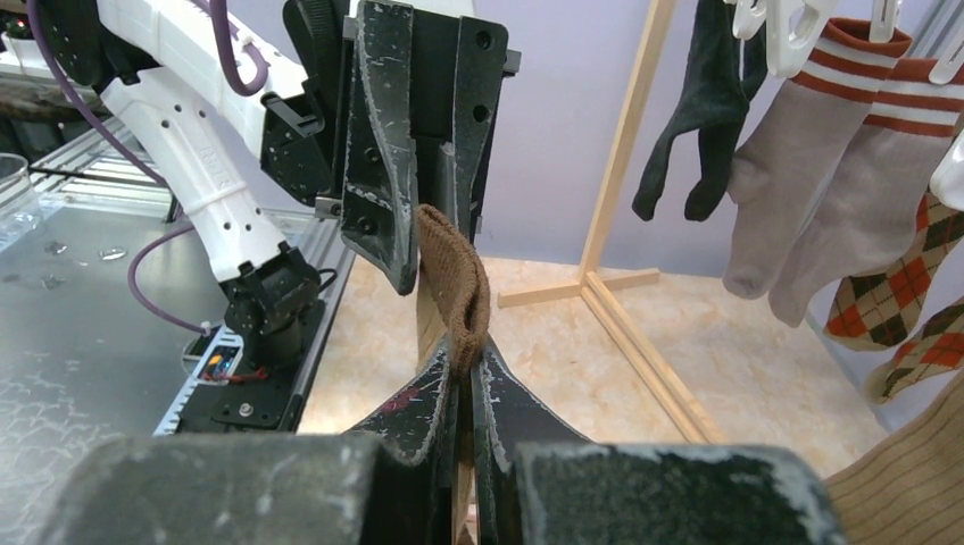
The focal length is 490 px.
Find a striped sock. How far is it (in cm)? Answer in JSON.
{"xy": [788, 156], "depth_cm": 46.2}
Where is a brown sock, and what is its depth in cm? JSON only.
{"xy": [898, 491], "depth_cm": 20.8}
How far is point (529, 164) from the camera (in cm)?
75.6
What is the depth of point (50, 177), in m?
0.82
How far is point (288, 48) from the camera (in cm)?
65.1
